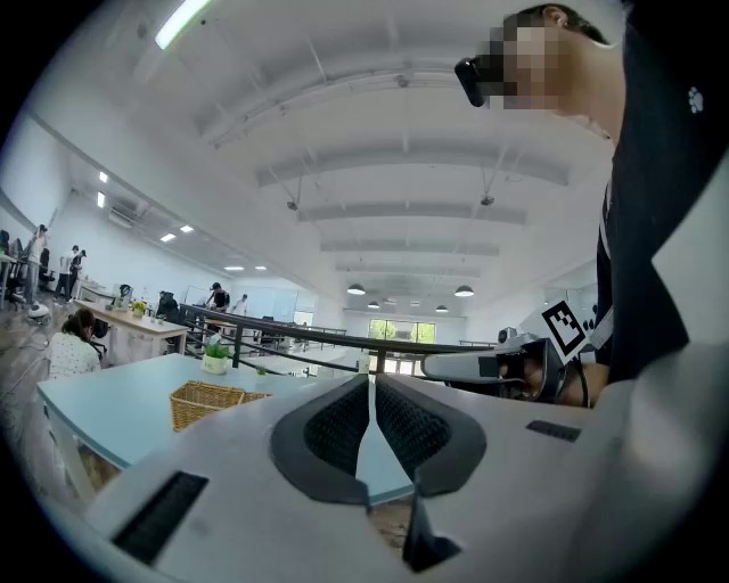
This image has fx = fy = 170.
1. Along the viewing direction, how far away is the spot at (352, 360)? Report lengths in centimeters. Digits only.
735.4
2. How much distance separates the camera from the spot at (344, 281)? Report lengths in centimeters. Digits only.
665.1
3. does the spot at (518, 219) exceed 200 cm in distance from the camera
yes
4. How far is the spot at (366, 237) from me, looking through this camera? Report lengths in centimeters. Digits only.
464.1
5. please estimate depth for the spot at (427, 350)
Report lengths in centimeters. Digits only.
106.6
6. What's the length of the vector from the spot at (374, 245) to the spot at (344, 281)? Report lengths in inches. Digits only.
91.1
